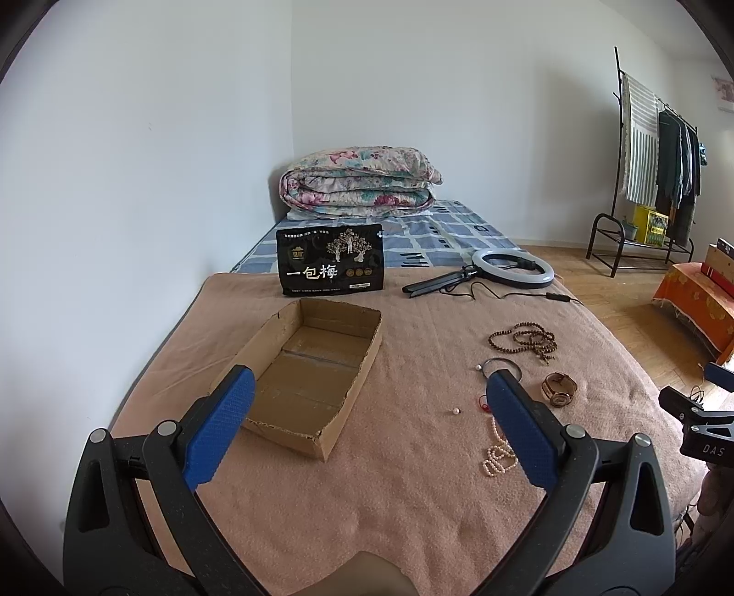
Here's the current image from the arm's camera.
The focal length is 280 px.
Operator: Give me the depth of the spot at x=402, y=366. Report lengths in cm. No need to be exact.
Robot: 44 cm
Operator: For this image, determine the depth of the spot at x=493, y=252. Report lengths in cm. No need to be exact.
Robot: 83 cm
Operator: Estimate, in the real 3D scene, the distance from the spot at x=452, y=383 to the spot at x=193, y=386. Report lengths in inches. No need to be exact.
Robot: 16 in
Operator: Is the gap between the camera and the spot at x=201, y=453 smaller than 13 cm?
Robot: yes
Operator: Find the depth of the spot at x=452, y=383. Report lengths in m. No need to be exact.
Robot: 0.40 m
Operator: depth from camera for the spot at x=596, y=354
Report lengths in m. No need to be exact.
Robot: 0.41 m
